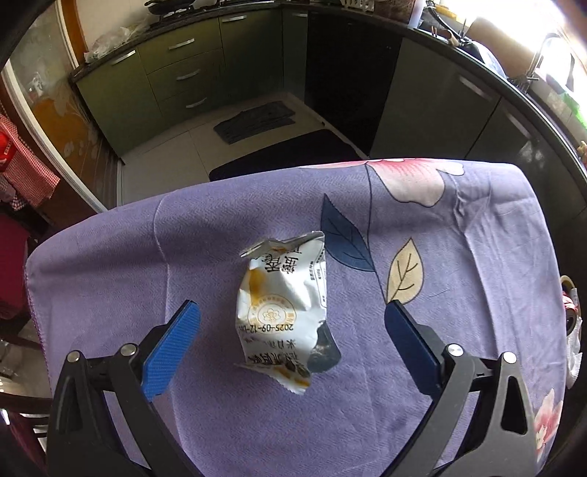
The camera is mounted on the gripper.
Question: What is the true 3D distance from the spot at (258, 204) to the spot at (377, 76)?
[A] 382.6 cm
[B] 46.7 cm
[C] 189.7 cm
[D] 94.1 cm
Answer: [D] 94.1 cm

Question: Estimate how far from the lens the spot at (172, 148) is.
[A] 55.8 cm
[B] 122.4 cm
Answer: [B] 122.4 cm

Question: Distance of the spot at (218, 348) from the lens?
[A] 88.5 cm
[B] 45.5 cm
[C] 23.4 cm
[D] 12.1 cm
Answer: [D] 12.1 cm

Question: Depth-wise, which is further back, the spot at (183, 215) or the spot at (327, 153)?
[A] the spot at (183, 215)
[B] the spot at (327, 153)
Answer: [B] the spot at (327, 153)

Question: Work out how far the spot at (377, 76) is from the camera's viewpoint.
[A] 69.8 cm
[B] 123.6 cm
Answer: [A] 69.8 cm

